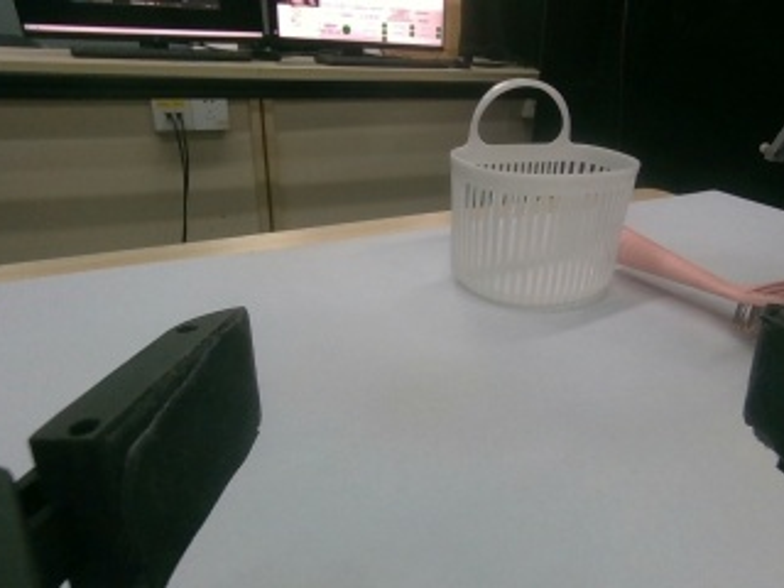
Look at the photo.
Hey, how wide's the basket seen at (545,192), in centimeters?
Approximately 11.9 cm.
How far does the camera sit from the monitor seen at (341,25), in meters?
Approximately 1.705 m.
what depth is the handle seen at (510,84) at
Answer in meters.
Approximately 0.379 m.
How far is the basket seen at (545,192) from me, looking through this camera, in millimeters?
Approximately 325 mm.
